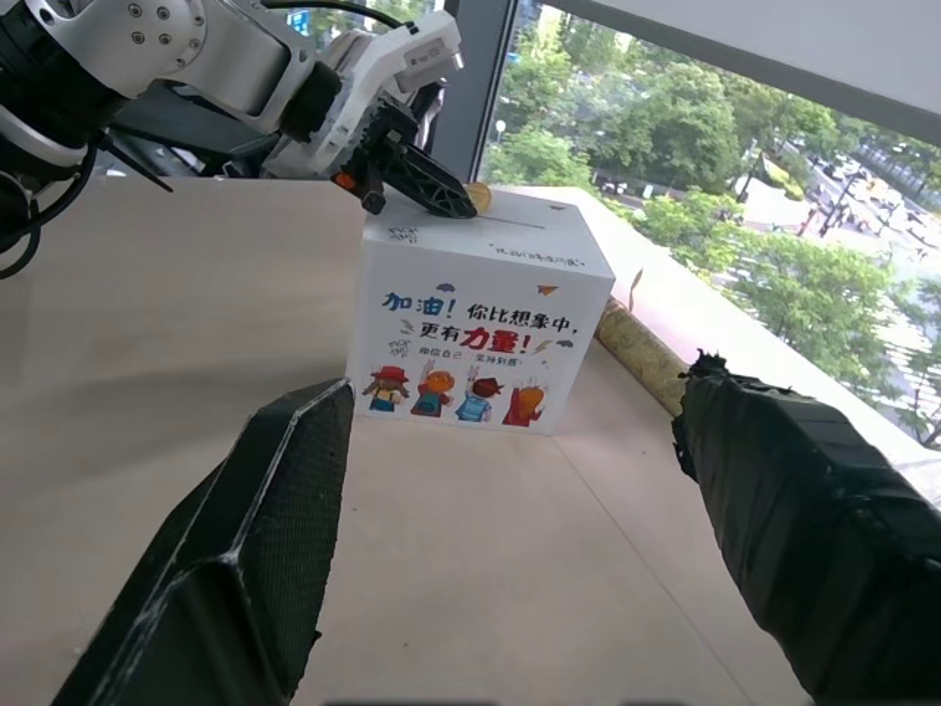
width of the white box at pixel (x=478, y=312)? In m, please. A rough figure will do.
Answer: 0.17 m
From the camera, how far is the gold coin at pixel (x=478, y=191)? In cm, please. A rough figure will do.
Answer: 44 cm
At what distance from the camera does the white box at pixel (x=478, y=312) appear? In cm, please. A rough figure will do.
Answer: 40 cm
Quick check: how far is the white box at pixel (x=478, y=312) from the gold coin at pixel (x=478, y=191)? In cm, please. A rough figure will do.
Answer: 10 cm
